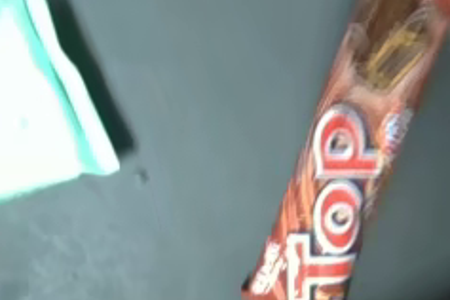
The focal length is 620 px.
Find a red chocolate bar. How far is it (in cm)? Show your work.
Pixel: (412, 0)
Opposite edges: (314, 121), (396, 152)
Size in pixels = sqrt((396 - 314)^2 + (152 - 121)^2) = 88 px
Actual size: about 4.0 cm
Distance = focal length * actual size / size in pixels = 620 * 4.0 / 88 = 28.2 cm
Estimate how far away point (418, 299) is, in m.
0.301
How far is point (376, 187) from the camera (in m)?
0.286
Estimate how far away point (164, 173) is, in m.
0.289
